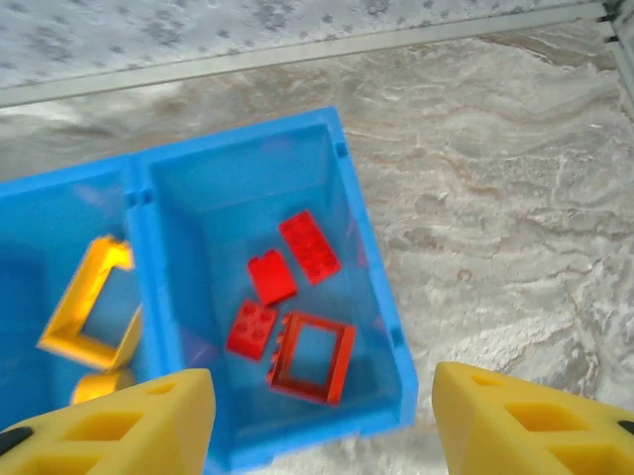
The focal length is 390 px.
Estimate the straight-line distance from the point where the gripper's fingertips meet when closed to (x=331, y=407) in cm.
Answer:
26.2

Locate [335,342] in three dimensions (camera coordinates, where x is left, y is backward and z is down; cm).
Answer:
(-1.5, -34.5, 9.4)

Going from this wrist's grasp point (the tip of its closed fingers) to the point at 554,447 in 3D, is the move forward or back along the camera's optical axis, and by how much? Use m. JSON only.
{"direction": "back", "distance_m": 0.037}

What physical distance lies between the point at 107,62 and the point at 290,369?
387 mm

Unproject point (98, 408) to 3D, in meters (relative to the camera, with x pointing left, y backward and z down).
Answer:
(0.041, -0.071, 0.032)

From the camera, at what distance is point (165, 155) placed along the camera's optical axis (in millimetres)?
276

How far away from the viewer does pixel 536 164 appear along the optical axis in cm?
39.9

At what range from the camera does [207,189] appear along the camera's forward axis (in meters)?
0.338

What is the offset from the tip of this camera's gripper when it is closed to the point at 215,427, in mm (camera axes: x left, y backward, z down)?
(74, -180, 100)

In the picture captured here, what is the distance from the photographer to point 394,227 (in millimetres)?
381

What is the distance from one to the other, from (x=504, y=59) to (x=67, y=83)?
0.490 m

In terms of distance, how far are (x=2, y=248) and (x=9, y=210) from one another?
4.4 cm

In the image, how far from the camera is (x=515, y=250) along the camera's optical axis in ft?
1.234

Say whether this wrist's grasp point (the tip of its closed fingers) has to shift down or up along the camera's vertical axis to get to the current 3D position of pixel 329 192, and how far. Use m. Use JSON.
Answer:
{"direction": "up", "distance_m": 0.077}

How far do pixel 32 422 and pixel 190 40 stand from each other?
17.28 inches

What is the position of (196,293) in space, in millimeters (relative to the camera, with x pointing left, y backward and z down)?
(98, -311, 45)

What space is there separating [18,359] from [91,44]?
0.314m

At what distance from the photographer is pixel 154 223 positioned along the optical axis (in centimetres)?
26.4

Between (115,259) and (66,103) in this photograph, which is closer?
(115,259)

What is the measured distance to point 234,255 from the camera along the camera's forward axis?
369 mm

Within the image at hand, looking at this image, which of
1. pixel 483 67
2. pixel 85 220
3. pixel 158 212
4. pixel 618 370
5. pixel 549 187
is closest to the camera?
pixel 158 212

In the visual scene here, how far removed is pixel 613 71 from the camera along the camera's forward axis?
428 mm

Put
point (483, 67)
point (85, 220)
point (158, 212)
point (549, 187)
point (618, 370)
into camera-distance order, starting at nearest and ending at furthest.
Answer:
point (158, 212)
point (85, 220)
point (618, 370)
point (549, 187)
point (483, 67)

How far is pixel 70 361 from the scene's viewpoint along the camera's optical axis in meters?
0.341

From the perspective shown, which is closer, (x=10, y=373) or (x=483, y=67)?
(x=10, y=373)

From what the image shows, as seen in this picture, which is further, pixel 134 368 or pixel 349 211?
pixel 134 368
